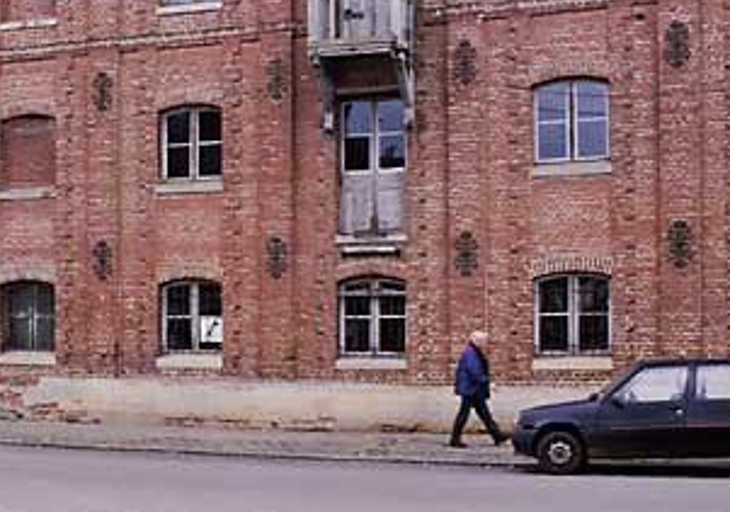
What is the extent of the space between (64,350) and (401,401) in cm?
621

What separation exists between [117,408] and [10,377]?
2.26 m

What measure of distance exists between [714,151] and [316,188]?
6255 millimetres

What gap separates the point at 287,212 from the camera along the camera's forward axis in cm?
2218

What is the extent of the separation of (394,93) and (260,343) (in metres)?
4.73

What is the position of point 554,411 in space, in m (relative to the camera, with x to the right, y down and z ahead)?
(2.28, 1.88, 16.69)

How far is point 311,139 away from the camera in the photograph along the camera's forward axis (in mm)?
22200

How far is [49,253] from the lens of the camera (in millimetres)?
23543

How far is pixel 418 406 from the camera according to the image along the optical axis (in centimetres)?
2145

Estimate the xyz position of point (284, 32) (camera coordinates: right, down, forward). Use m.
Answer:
(-1.35, -3.78, 22.23)

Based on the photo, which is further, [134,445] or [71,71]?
[71,71]

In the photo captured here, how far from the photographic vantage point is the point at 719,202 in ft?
67.4

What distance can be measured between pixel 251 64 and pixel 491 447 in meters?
7.66

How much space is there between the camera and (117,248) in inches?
909

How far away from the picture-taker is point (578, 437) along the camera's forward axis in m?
16.6

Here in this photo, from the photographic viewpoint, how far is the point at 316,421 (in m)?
21.9

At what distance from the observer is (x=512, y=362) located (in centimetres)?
2128

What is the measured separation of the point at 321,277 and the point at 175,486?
829 cm

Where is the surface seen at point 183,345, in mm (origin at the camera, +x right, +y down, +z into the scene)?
(-3168, 1562, 22948)
